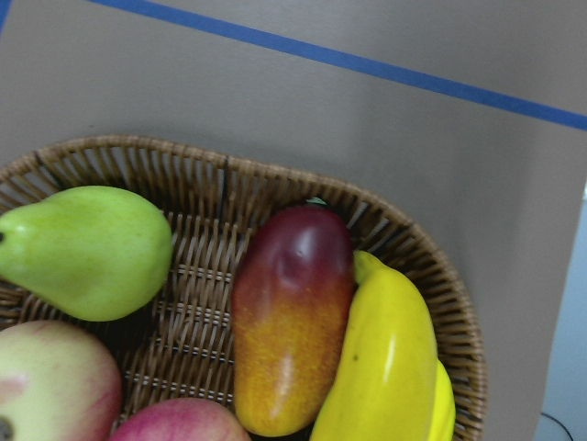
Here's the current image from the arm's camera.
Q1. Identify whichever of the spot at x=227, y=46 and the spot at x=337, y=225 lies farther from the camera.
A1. the spot at x=227, y=46

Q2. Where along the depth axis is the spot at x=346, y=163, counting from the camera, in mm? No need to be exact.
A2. approximately 271 mm

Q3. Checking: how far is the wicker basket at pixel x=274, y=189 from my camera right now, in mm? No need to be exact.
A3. approximately 235 mm

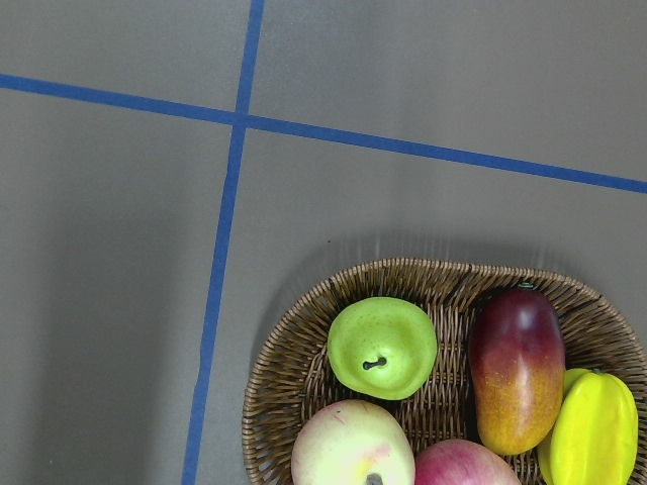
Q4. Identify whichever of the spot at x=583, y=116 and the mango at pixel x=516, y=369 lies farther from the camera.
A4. the spot at x=583, y=116

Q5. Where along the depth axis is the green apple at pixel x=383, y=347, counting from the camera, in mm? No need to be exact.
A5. approximately 285 mm

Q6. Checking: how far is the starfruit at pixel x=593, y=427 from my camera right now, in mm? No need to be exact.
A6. approximately 328 mm

